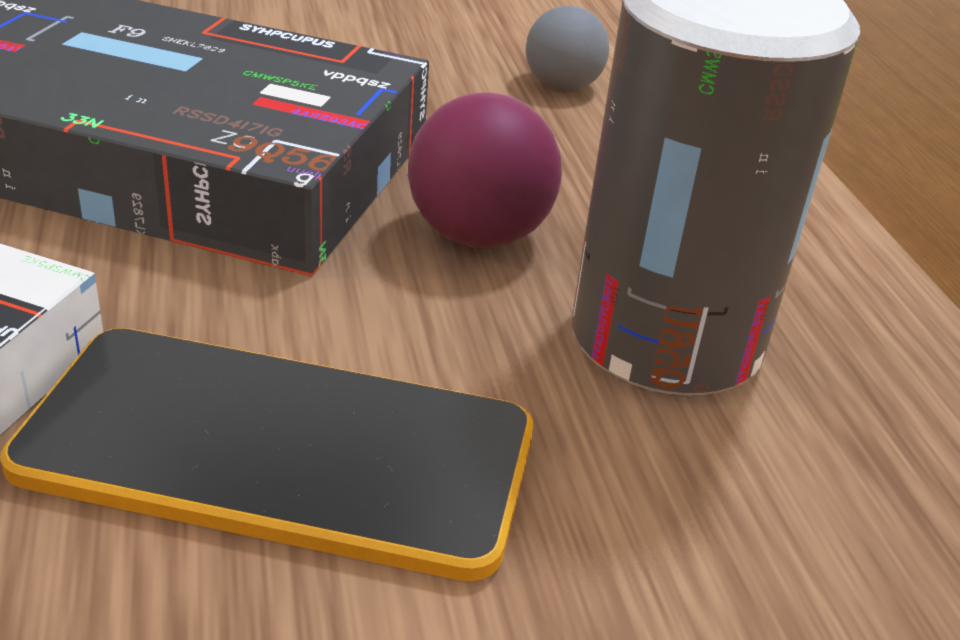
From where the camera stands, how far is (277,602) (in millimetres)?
282

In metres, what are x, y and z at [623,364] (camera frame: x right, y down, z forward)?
(0.046, 0.014, 0.356)

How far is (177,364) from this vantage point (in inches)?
13.42

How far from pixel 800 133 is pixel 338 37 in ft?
1.065

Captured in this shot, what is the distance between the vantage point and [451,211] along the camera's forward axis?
1.289 feet

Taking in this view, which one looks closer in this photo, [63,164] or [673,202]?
[673,202]

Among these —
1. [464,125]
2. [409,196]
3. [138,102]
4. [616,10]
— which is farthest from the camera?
[616,10]

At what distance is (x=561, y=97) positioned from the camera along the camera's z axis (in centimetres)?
53.6

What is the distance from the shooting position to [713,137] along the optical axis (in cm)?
30.3

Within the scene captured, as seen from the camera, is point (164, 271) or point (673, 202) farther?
point (164, 271)

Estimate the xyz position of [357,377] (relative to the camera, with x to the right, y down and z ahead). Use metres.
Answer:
(-0.038, 0.018, 0.343)

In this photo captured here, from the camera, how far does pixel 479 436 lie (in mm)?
326

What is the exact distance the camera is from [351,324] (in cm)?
37.8

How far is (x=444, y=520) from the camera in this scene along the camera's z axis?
0.978 feet

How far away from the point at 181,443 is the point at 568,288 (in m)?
0.155

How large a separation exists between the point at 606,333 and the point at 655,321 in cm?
2.0

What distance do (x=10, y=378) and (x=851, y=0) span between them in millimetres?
2730
